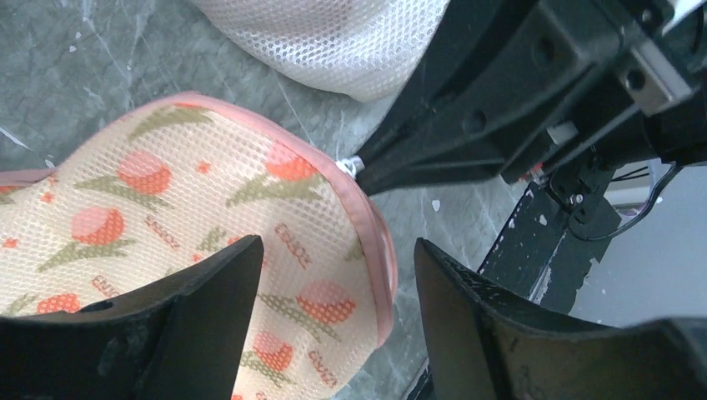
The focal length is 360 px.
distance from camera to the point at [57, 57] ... 24 cm
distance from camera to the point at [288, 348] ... 17 cm
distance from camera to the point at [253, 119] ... 15 cm
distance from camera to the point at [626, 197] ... 42 cm
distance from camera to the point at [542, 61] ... 10 cm
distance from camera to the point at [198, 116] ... 15 cm
